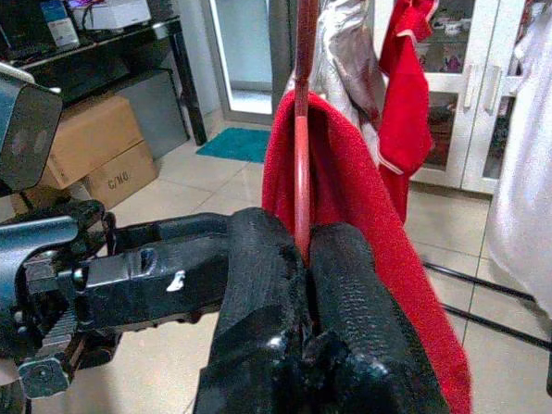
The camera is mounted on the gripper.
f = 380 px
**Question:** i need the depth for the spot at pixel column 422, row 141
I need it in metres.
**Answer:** Approximately 0.73 m.

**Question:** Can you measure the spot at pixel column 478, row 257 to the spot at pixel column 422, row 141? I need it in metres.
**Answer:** Approximately 0.60 m.

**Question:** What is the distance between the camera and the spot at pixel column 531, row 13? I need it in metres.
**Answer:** Approximately 1.01 m.

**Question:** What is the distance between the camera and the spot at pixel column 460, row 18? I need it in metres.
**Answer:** Approximately 1.09 m.

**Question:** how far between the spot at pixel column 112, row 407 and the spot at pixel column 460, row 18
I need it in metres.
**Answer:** Approximately 1.44 m.

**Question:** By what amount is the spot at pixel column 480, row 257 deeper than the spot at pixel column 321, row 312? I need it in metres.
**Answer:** Approximately 1.07 m.

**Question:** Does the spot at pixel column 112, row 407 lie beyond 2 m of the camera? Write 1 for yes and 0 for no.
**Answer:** 0

